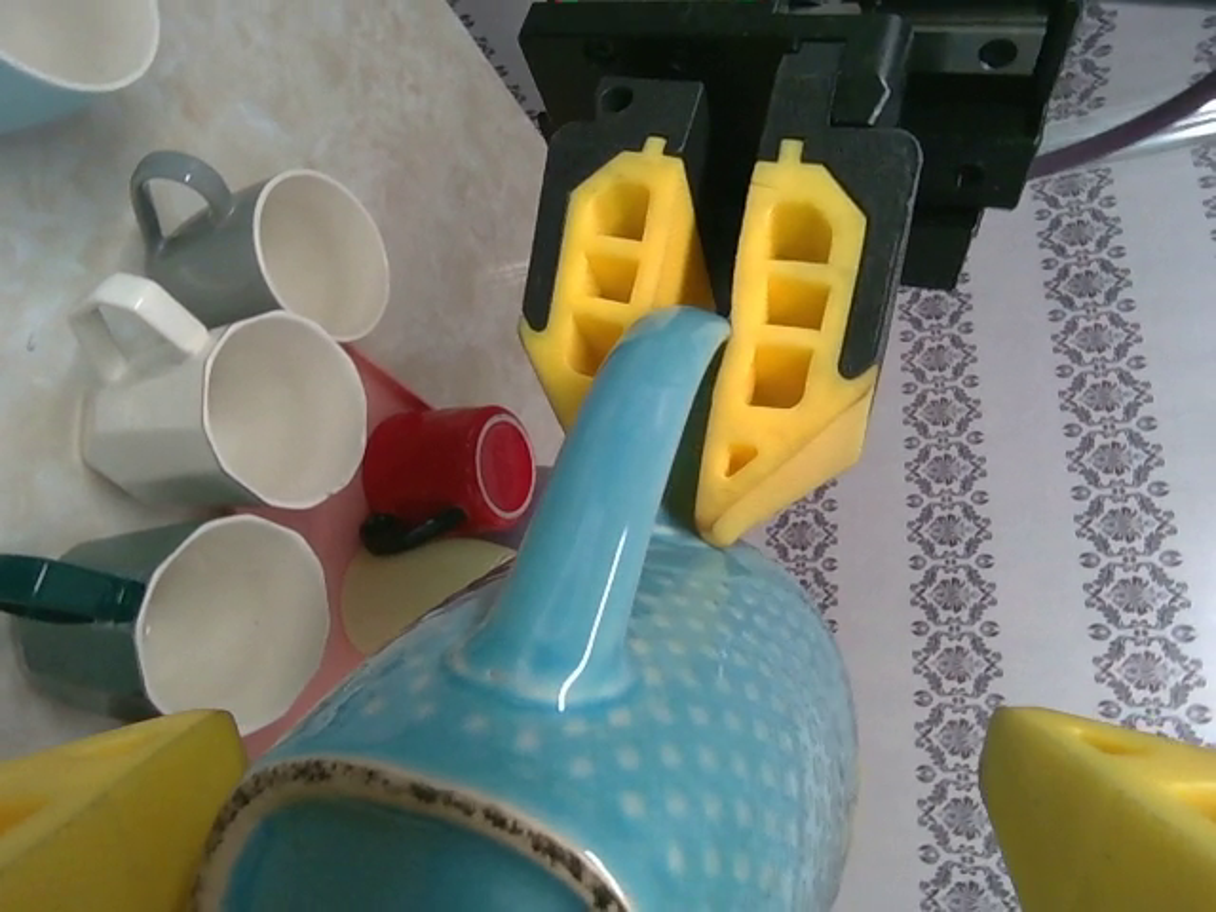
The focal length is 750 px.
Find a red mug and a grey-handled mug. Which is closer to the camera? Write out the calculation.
Red mug: pixel (445, 470), depth: about 46.8 cm
Grey-handled mug: pixel (293, 246), depth: about 38.7 cm
Depths: 38.7 < 46.8
Answer: grey-handled mug
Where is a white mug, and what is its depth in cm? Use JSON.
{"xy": [242, 413], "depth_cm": 34.3}
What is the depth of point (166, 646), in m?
0.299
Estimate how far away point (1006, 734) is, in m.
0.089
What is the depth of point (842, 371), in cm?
11.8
